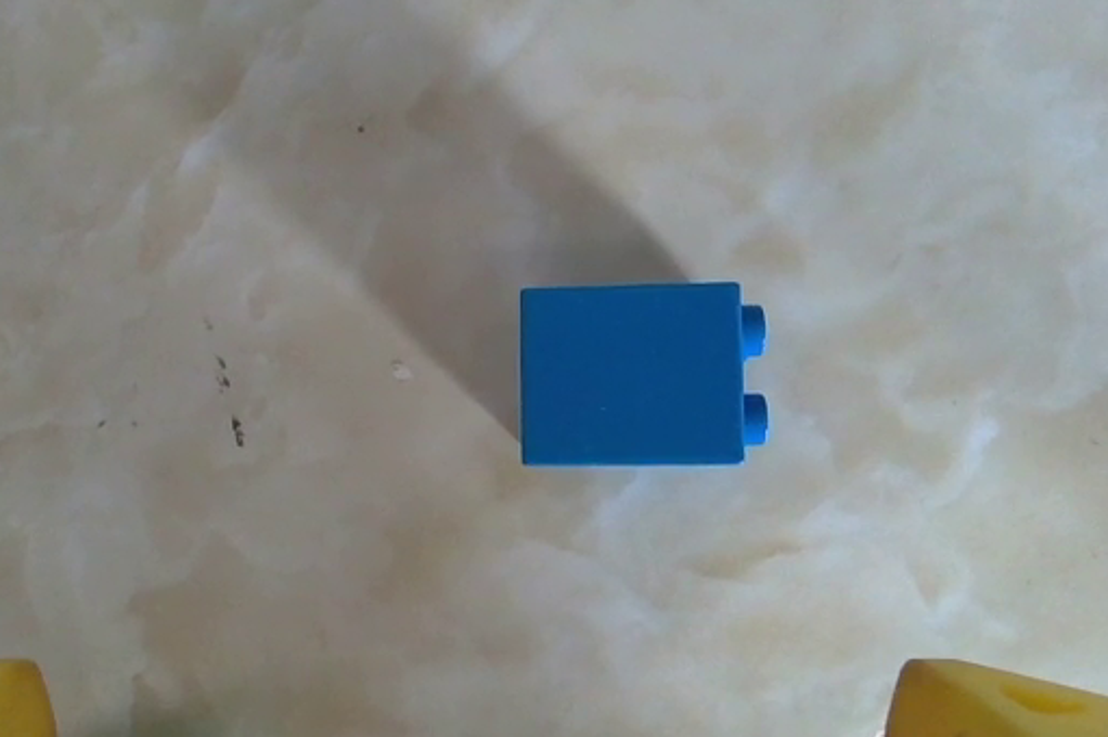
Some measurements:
Q1. how wide the blue lego located at column 632, row 371 is?
[A] 3.8 centimeters
[B] 2.4 centimeters
[C] 1.5 centimeters
[D] 1.0 centimeters
A1. A

Q2. Depth estimate for the blue lego located at column 632, row 371, please.
[A] 14.8 centimeters
[B] 31.4 centimeters
A2. A

